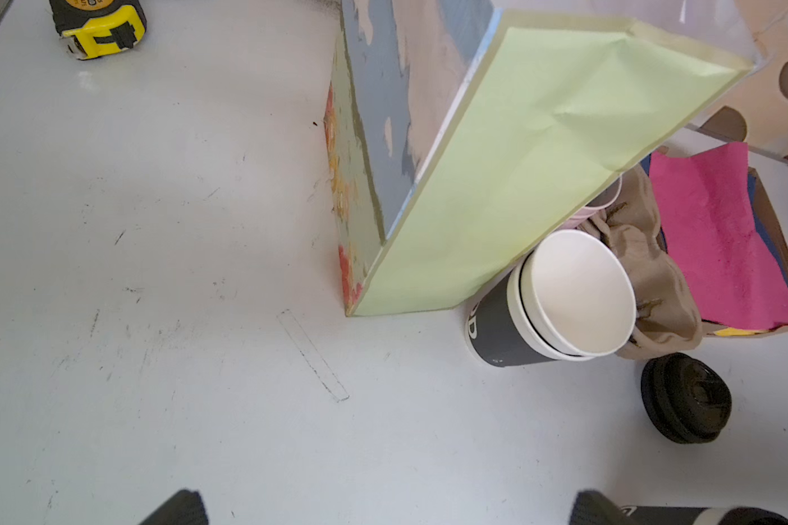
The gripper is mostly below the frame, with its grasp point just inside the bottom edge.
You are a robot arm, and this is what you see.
Operator: Is the target, the tape measure, left or right of where the fingers are?
Robot: Left.
Operator: How far is the tape measure displaced vertically from the end effector's aim, in the end effector frame in cm?
Robot: Up 14.9 cm.
Operator: How far away from the viewer does the tape measure sit in cm?
Robot: 32.8 cm.
